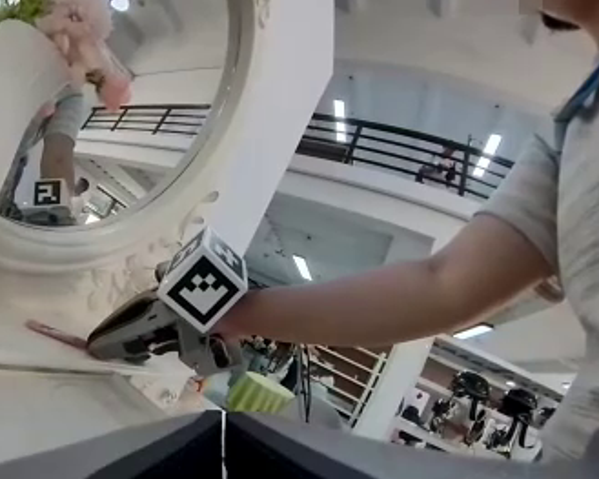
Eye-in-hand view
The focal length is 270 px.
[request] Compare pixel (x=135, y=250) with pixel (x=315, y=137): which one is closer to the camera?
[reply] pixel (x=135, y=250)
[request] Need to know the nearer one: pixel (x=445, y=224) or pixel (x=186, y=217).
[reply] pixel (x=186, y=217)
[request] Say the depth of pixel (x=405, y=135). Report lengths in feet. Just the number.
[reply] 11.5
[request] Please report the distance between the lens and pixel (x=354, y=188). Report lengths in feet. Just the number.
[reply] 9.8
